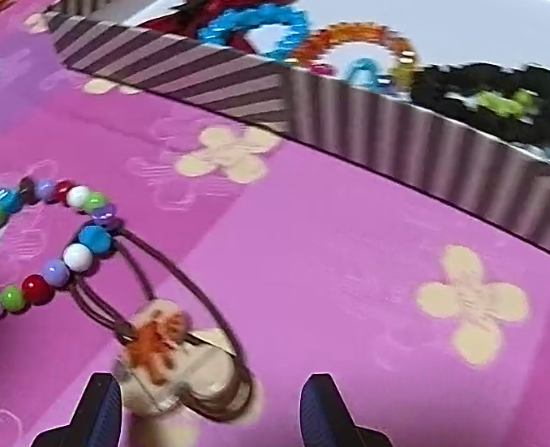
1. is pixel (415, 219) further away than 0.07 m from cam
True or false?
True
